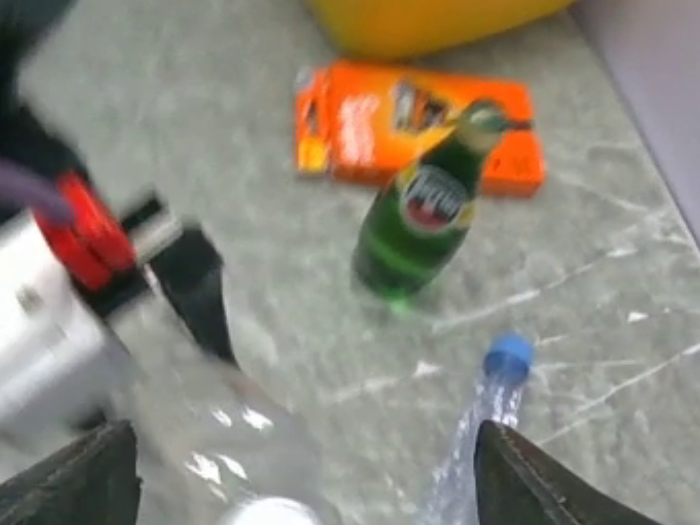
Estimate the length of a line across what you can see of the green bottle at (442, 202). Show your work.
True size ≈ 5.4 cm
Opposite edges: (399, 174), (469, 220)
Size in pixels = √((469 - 399)² + (220 - 174)²) = 84 px
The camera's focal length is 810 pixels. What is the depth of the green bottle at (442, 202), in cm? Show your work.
Depth = focal length · true size / size in pixels = 810 · 5.4 / 84 = 52.1 cm
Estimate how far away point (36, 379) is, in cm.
20.6
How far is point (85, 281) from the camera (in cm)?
20.7
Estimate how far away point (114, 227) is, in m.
0.200
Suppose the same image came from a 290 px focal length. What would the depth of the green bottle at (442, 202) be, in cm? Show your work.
Depth = focal length · true size / size in pixels = 290 · 5.4 / 84 = 18.6 cm
